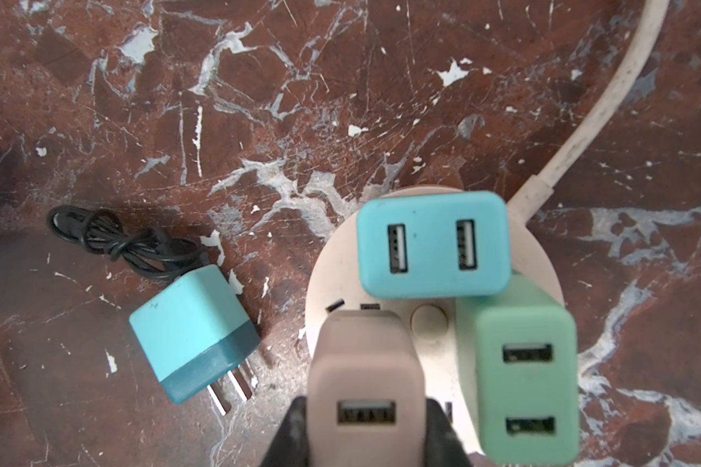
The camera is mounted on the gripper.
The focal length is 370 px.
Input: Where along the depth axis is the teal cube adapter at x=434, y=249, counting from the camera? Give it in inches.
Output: 3.8 in.
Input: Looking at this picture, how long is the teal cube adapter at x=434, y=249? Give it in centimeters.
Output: 4.0 cm.
